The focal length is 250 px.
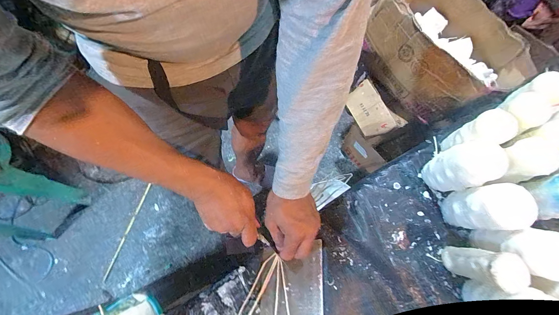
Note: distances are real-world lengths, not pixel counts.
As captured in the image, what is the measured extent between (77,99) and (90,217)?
1064mm

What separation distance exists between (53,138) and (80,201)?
41.90 inches

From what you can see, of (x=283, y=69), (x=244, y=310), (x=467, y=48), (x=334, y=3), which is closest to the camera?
(x=334, y=3)

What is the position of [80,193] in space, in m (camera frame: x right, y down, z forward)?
(-0.881, 0.158, 1.113)

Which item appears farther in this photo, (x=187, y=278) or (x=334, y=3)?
(x=187, y=278)

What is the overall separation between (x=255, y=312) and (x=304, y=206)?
0.613 ft

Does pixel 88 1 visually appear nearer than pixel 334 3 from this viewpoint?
Yes

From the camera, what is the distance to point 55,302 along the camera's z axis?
3.278 ft

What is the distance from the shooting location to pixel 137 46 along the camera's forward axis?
28.3cm

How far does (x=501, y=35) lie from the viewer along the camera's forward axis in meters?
0.641

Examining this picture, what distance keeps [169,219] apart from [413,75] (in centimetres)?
106.4

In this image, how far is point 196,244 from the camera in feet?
3.520

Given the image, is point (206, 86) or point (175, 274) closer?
point (206, 86)

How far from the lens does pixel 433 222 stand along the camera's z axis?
16.85 inches

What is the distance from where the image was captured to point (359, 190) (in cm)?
45.3

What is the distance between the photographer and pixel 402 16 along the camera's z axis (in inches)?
23.38

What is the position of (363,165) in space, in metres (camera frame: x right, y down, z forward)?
(0.360, 0.035, 1.083)

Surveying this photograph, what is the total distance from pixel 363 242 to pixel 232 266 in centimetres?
76.0

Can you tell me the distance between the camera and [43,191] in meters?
1.000

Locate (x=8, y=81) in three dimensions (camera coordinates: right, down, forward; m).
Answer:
(-0.249, -0.070, 0.232)

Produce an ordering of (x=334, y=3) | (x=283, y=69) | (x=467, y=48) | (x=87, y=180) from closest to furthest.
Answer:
(x=334, y=3), (x=283, y=69), (x=467, y=48), (x=87, y=180)

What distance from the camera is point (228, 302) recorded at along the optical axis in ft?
1.320

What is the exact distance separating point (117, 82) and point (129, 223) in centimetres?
92.5
